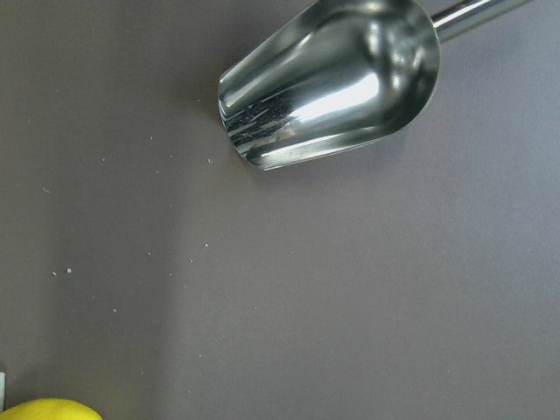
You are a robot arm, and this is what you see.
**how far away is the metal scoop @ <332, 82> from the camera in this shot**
About 27.2 centimetres.

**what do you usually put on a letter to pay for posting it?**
a stamp

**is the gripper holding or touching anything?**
nothing that i can see

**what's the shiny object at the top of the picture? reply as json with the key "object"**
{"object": "metal scoop"}

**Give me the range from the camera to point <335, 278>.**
31.6 centimetres from the camera.

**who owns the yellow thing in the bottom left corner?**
can't tell from the photo

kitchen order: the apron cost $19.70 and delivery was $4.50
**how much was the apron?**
$19.70

